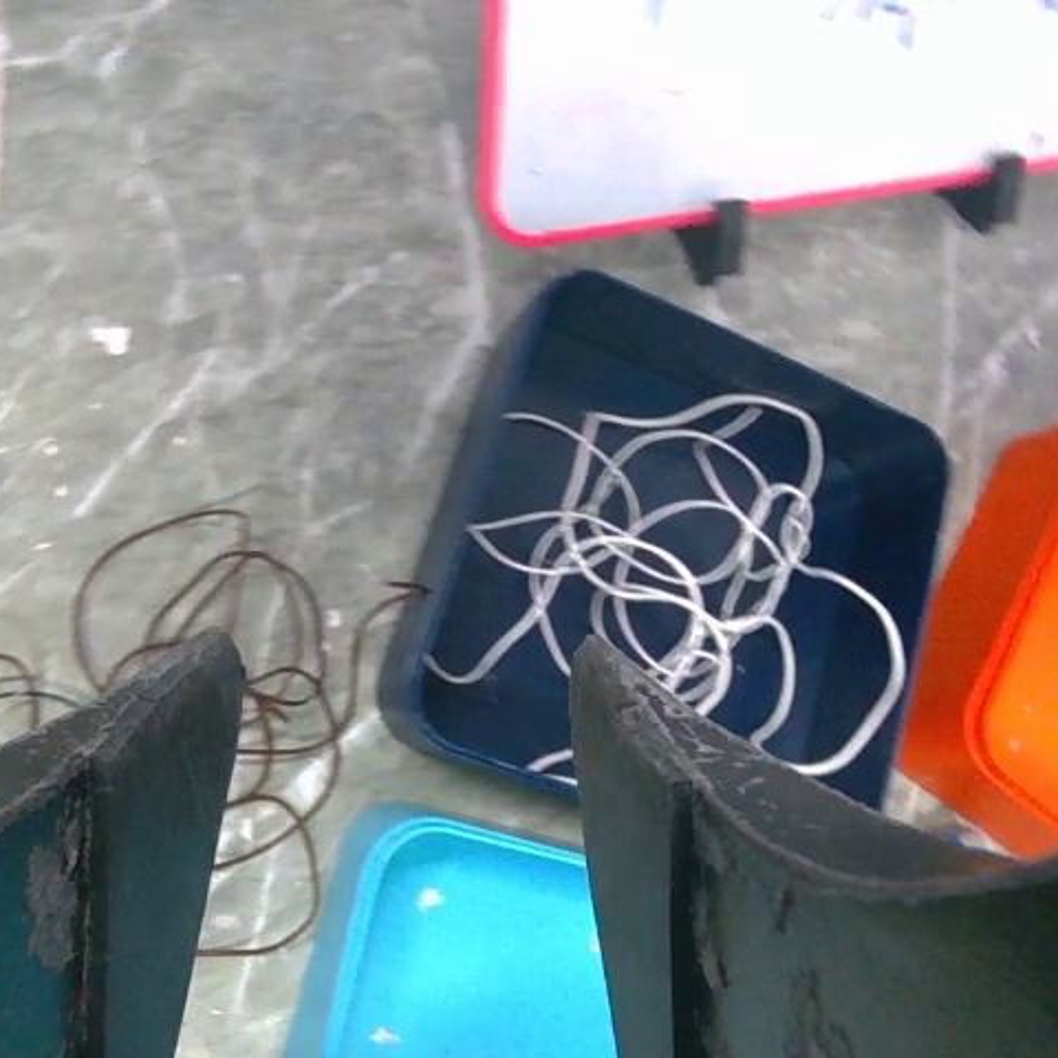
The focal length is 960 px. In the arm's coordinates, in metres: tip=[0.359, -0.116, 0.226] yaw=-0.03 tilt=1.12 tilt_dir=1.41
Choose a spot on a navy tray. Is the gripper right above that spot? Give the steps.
Navy tray: at (605, 351)
Going straight down, the gripper lands at: (271, 698)
Error right in the image ≈ 0.133 m
Error up in the image ≈ 0.149 m
Image right, in the arm's axes = (cos(yaw), sin(yaw)) = (cos(-0.03), sin(-0.03)) = (1.000, -0.030)
Image up, in the arm's axes = (-sin(yaw), cos(yaw)) = (0.030, 1.000)
Move = error right × image right + error up × image up = 0.133 × (1.000, -0.030) + 0.149 × (0.030, 1.000) = (0.137, 0.145) m
Goal = tip + move = (0.359, -0.116) + (0.137, 0.145) = (0.496, 0.029) m
Distance to move = √(0.137² + 0.145²) = 0.199 m
Lined up (within 0.02 m)? 0.199 ≥ 0.02, so no
